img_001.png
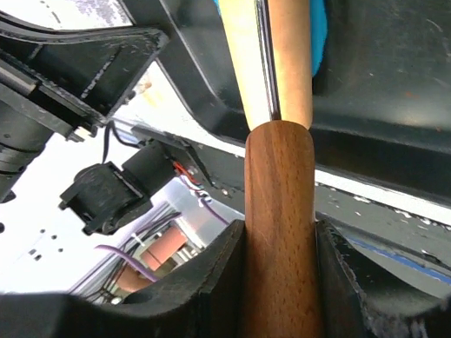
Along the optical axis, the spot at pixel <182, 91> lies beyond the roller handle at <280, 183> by 8.1 in.
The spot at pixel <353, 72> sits 7.6 in from the camera.
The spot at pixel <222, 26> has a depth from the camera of 10.2 in.
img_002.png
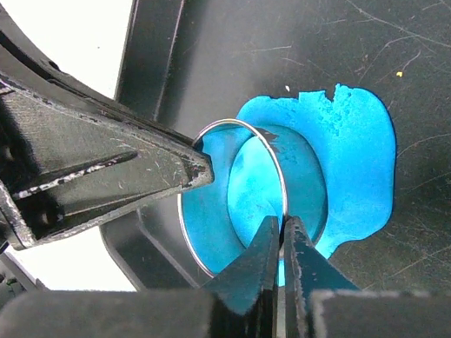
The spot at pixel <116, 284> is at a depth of 13.0 in.
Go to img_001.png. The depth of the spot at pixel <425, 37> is 5.8 in.
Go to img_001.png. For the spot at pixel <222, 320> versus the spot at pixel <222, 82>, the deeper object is the spot at pixel <222, 82>.
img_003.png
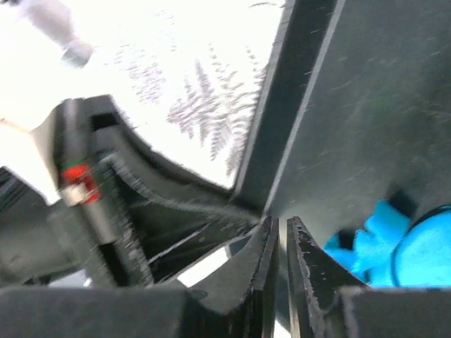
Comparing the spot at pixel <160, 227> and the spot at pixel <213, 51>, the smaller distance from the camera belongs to the spot at pixel <160, 227>.
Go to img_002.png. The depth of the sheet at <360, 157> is 6.1 in.
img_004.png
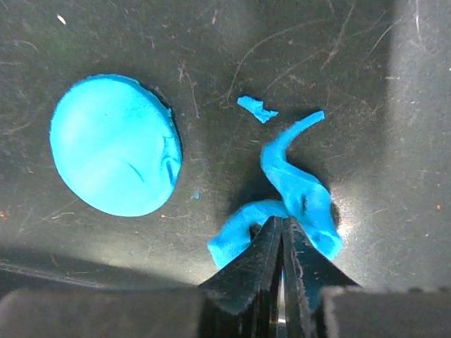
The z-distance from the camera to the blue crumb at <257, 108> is 6.2 in.
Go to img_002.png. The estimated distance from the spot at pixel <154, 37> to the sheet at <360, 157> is 6.4 in.
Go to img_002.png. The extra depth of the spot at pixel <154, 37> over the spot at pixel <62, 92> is 3.8 in.
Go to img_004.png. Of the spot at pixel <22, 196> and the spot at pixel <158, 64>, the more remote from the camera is the spot at pixel <22, 196>.
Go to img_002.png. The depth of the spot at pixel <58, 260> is 16.4 in.
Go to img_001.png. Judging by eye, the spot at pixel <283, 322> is 3.9 in from the camera.
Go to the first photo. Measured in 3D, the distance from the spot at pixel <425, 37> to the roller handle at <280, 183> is 3.6 in.
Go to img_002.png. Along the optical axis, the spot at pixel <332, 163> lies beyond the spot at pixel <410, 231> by 0.9 in.
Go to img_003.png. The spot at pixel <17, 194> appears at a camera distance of 7.4 in.
